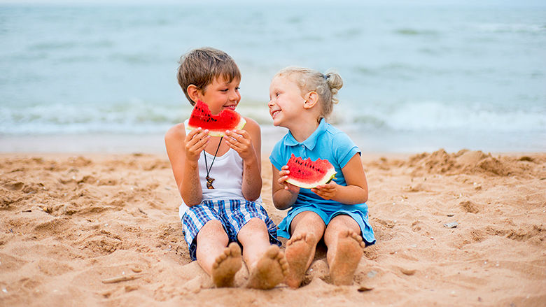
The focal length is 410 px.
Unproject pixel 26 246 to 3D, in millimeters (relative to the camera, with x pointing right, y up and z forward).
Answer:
(-2023, -763, 3379)

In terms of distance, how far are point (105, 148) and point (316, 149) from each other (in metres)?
5.50

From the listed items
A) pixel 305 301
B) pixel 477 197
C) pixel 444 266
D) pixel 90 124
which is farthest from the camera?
pixel 90 124

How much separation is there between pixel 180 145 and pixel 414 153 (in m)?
5.01

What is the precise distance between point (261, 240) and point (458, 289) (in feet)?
4.59

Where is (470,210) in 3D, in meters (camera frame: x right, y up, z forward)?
(2.05, -0.59, 4.27)

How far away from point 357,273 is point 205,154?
1.67 m

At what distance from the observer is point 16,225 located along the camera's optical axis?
12.5 feet

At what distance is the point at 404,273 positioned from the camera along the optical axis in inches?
118

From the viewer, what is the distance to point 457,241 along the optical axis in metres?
3.50

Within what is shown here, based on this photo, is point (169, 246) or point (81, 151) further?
point (81, 151)

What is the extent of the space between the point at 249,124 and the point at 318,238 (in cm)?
126

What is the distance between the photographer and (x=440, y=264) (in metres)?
3.08

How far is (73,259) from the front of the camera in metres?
3.27

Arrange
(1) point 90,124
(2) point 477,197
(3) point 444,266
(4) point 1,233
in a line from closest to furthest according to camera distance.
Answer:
(3) point 444,266, (4) point 1,233, (2) point 477,197, (1) point 90,124

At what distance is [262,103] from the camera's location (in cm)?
1114

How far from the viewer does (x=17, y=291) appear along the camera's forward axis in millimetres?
2703

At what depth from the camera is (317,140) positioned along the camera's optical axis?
138 inches

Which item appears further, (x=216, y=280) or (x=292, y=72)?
(x=292, y=72)

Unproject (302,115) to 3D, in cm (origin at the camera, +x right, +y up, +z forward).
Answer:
(26, 33, 354)

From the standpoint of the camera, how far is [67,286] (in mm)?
2787

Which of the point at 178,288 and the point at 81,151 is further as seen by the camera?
the point at 81,151

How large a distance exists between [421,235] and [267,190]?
2.23 m
